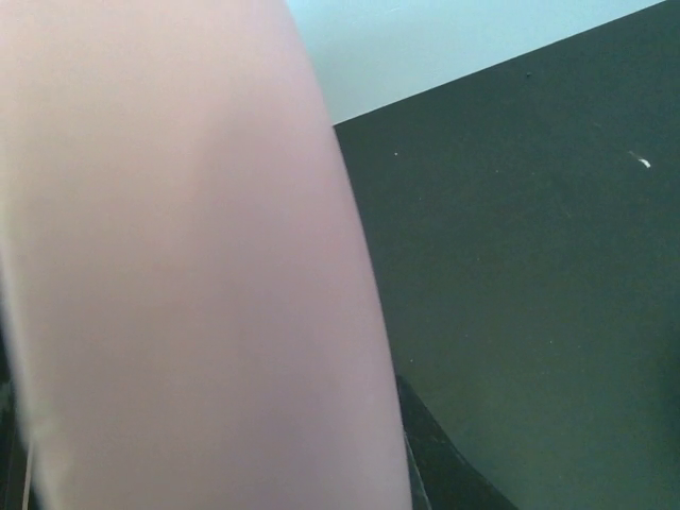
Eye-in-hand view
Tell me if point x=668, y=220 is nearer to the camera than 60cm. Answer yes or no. Yes.
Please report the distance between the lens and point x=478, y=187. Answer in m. About 0.313m from the camera.
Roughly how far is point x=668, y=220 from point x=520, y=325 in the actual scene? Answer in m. Close to 0.122m.
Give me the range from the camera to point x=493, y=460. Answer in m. Close to 0.230m.
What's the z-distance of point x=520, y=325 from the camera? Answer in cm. Estimated at 26.0cm.
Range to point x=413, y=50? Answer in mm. Its depth is about 339mm.
